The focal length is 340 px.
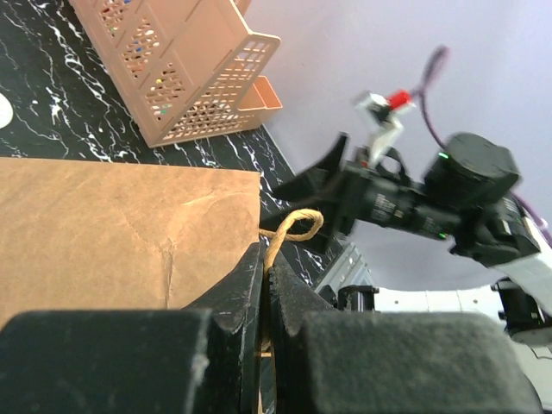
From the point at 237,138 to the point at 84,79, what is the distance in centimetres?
31.7

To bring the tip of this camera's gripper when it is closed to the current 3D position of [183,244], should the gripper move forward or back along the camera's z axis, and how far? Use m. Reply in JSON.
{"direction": "forward", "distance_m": 0.026}

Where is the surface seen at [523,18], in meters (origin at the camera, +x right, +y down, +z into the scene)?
(0.425, -0.319, 0.559)

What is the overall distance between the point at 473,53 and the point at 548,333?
0.482m

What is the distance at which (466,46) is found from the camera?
2.005ft

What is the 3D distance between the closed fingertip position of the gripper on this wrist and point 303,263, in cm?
60.4

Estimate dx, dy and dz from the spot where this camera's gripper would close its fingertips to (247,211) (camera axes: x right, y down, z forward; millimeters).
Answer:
(-11, -18, 42)

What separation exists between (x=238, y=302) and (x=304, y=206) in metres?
0.264

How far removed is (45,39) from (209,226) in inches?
21.32

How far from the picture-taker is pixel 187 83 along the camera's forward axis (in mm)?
486

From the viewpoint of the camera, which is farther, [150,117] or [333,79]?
[333,79]

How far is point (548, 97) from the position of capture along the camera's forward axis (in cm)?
58.2

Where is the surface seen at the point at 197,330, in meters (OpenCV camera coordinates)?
(-0.008, 0.013, 0.035)

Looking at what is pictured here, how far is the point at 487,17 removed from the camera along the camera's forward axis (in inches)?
22.91

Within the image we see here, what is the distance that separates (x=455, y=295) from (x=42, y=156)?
655 mm

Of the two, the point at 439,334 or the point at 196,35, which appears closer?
the point at 439,334

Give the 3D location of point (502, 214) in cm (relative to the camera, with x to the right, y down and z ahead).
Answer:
(24.0, 0.5, 34.5)

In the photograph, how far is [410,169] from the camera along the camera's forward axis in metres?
0.748

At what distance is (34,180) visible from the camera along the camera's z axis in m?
0.176

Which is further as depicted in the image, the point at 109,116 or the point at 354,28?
the point at 354,28

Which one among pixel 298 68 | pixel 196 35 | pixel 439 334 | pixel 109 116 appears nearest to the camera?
pixel 439 334

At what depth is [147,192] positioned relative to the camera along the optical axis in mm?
186

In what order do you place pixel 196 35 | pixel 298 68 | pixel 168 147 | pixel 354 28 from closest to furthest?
pixel 196 35
pixel 168 147
pixel 354 28
pixel 298 68

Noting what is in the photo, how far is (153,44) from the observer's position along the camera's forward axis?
0.502 meters

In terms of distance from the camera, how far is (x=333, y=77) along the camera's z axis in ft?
2.485

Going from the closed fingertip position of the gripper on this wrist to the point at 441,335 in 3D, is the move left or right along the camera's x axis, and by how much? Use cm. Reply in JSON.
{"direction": "right", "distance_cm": 1.8}

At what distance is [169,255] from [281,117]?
0.741 m
